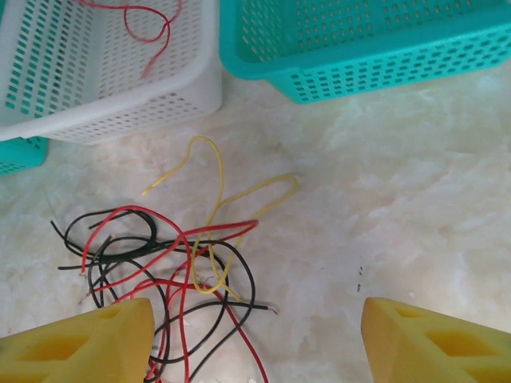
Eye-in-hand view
In the photo, the teal basket at (318,64) appears, relative to the white basket at (73,87), more to the right.
the depth move for the teal basket at (318,64) to reach the white basket at (73,87), relative to the camera, is farther
